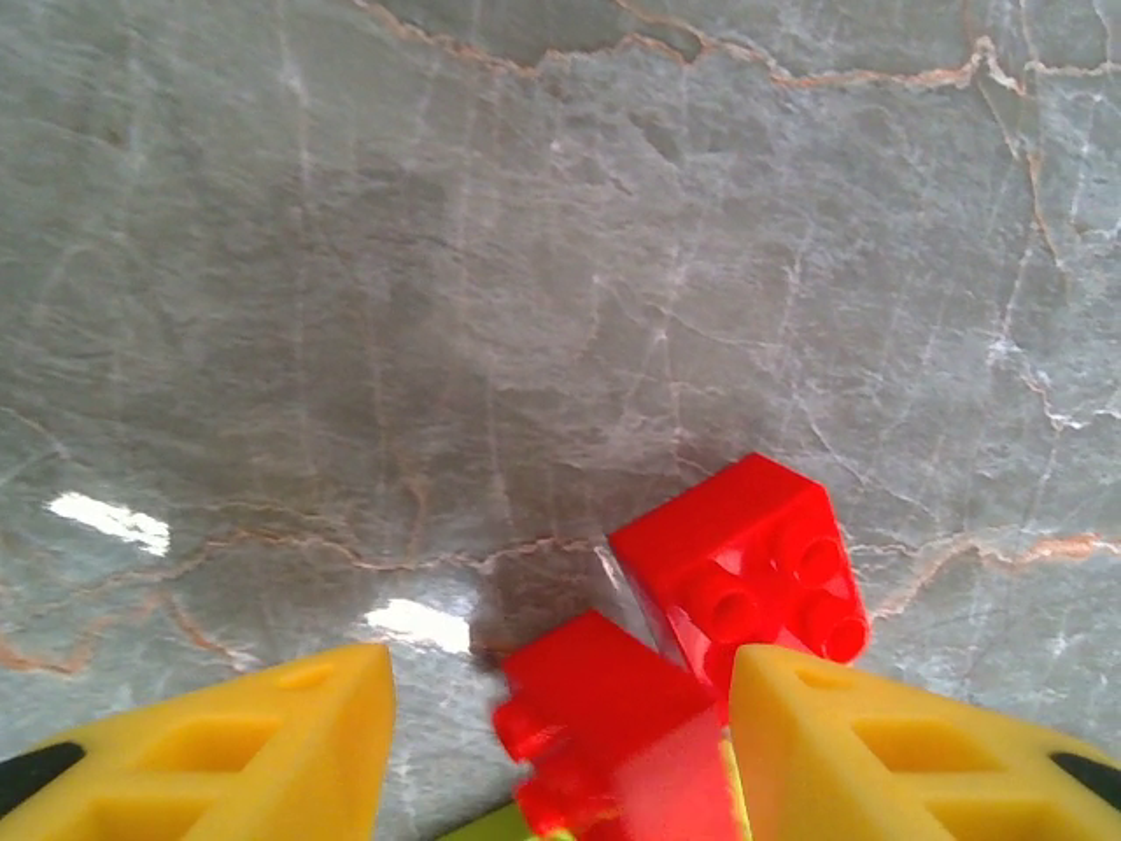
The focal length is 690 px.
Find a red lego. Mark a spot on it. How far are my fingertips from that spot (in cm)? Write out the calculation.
Where the fingertips would meet: at (560, 677), depth ≈ 9.4 cm
Red lego: at (617, 727), depth ≈ 9.5 cm
Forward = object depth − fingertip depth = 9.5 − 9.4 = 0.1 cm
Right of the fingertips ≈ 0.8 cm
Down from the fingertips ≈ 0.7 cm
Distance = √(forward² + right² + down²) = √(0.1² + 0.8² + 0.7²) = 1.1 cm
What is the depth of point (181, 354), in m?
0.094
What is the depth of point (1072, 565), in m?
0.157
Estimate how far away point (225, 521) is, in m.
0.100
